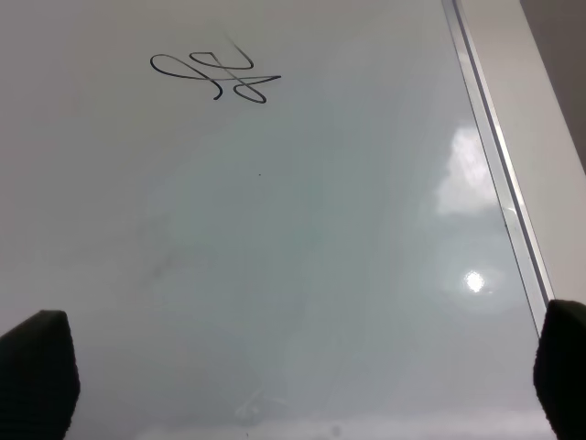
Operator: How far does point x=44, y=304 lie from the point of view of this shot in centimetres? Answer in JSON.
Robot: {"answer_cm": 37.1}
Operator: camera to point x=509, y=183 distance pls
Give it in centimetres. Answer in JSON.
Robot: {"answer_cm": 44.3}
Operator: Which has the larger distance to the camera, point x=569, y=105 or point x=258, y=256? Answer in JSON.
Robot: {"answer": "point x=569, y=105"}
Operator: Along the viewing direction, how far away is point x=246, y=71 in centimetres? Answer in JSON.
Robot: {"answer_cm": 51.0}
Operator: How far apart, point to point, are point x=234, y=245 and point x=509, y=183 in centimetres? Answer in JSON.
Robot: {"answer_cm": 22.1}
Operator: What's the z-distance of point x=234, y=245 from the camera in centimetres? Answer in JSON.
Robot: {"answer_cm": 40.1}
